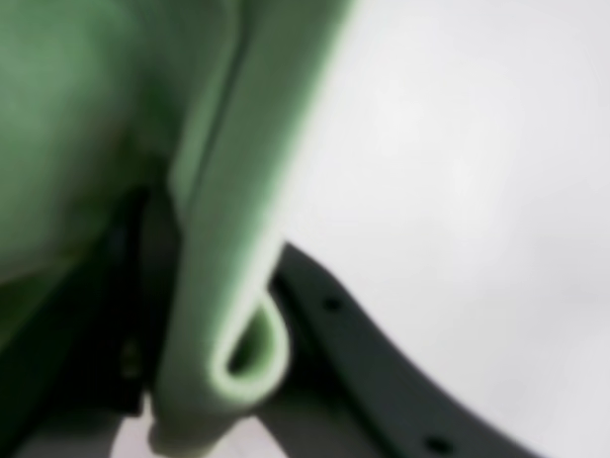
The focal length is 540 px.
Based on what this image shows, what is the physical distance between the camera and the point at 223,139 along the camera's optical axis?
9.5 cm

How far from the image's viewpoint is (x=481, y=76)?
0.506 ft

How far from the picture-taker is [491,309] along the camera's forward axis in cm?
17.0

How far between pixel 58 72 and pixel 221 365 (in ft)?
0.238

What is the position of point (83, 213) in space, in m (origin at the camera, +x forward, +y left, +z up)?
(0.113, 0.049, 0.004)

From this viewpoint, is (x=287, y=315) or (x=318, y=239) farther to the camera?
(x=318, y=239)

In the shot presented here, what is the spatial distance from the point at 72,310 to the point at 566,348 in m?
0.156

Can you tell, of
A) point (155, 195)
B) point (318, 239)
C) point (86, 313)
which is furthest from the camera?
point (318, 239)

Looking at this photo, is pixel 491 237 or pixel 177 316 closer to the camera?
pixel 177 316

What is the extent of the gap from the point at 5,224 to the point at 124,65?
43 mm

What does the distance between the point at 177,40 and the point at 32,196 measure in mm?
45

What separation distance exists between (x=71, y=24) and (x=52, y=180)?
0.108ft

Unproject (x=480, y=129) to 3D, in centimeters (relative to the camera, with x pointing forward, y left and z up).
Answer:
(15.8, -4.5, 2.6)

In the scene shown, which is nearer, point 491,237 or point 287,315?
point 287,315

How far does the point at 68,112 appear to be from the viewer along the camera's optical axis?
4.35 inches

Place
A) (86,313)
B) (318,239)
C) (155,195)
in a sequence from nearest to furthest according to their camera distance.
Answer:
(86,313), (155,195), (318,239)

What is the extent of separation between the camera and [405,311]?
16.2cm

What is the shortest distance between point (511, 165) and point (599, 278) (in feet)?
0.152

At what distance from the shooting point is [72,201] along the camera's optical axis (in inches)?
4.43

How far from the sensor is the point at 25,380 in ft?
0.199

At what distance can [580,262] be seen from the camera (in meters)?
0.175

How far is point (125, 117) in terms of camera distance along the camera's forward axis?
114 millimetres

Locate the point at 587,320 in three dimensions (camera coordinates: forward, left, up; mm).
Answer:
(180, -83, -28)
